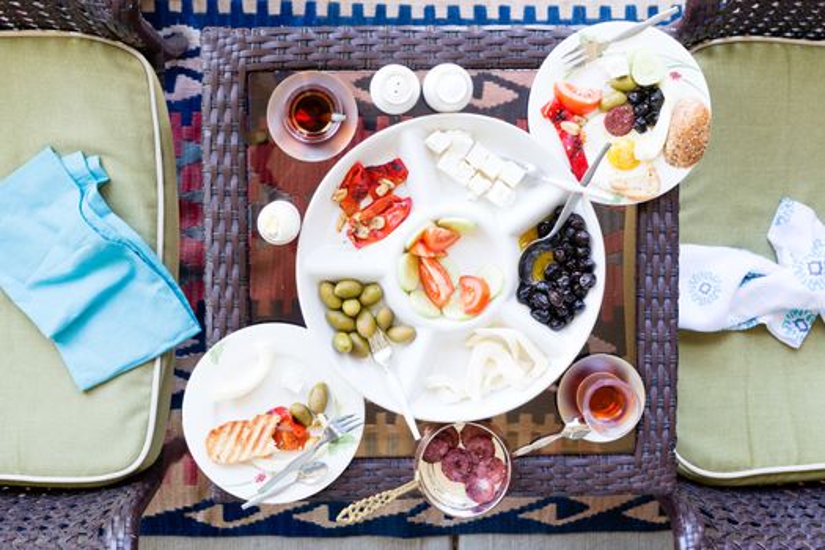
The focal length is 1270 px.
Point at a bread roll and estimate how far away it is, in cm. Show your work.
Position in the image: (687, 132)
Edge pixels: (679, 167), (695, 99)
Size in pixels = sqrt((695 - 679)^2 + (167 - 99)^2) = 70 px
Real size: about 7.9 cm
Distance = focal length * real size / size in pixels = 1270 * 7.9 / 70 = 143.3 cm
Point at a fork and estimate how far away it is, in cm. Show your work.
Position in the image: (307, 456)
Edge pixels: (241, 508), (357, 417)
Size in pixels = sqrt((357 - 241)^2 + (508 - 417)^2) = 147 px
Real size: about 17.0 cm
Distance = focal length * real size / size in pixels = 1270 * 17.0 / 147 = 146.9 cm
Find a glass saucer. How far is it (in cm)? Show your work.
Position in the image: (318, 146)
Edge pixels: (272, 91), (348, 142)
Size in pixels = sqrt((348 - 272)^2 + (142 - 91)^2) = 92 px
Real size: about 10.5 cm
Distance = focal length * real size / size in pixels = 1270 * 10.5 / 92 = 144.9 cm
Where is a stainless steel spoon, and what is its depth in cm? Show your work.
Position in the image: (560, 219)
Edge pixels: (519, 277), (610, 145)
Size in pixels = sqrt((610 - 519)^2 + (277 - 145)^2) = 160 px
Real size: about 18.0 cm
Distance = focal length * real size / size in pixels = 1270 * 18.0 / 160 = 142.9 cm
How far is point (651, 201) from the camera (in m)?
1.460
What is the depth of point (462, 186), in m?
1.431
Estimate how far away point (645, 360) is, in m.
1.474
